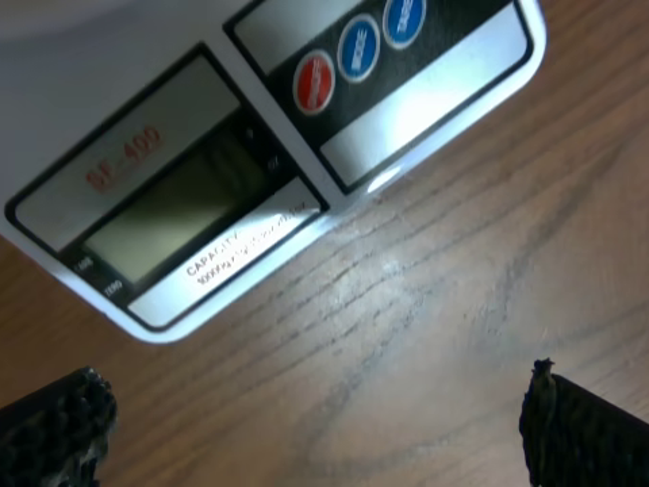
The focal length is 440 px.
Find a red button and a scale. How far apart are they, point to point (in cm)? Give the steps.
Red button: pixel (315, 72), depth ≈ 11.3 cm
Scale: pixel (162, 140), depth ≈ 11.3 cm
Difference across the image ≈ 4.3 cm
Depth difference = 11.3 - 11.3 = 0.0 cm
Distance = sqrt(difference across the image^2 + depth difference^2) = sqrt(4.3^2 + 0.0^2) = 4.3 cm
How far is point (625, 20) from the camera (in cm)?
14.0
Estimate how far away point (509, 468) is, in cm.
20.4
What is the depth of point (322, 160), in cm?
12.4
